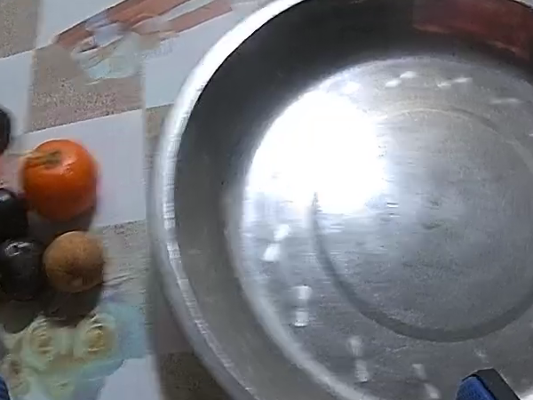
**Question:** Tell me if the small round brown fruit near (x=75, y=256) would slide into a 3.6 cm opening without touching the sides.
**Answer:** yes

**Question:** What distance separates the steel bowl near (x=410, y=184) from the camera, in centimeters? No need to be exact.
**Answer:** 23 cm

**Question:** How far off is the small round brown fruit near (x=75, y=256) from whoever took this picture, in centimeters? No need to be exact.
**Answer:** 22 cm

